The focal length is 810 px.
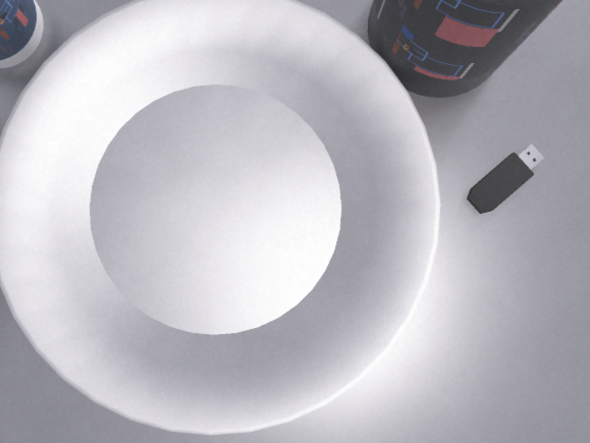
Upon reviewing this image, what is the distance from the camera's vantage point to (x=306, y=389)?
468 millimetres

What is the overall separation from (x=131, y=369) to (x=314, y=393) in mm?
107

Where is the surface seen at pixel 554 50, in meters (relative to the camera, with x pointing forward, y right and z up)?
(0.514, 0.161, 0.106)

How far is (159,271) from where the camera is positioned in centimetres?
48.8

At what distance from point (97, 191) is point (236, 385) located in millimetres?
144

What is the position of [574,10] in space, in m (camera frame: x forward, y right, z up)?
(0.517, 0.174, 0.132)

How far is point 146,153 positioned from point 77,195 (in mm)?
49

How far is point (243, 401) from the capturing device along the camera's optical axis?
468mm

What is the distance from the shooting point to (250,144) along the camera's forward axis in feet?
1.633

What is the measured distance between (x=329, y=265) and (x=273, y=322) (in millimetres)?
48

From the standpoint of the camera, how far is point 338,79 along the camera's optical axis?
49.3 cm

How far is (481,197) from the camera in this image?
49.4 cm

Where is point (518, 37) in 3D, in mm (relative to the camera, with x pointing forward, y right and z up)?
(407, 110, 91)

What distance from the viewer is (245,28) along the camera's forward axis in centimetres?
49.4

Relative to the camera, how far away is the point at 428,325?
1.619 ft

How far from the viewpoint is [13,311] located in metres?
0.464
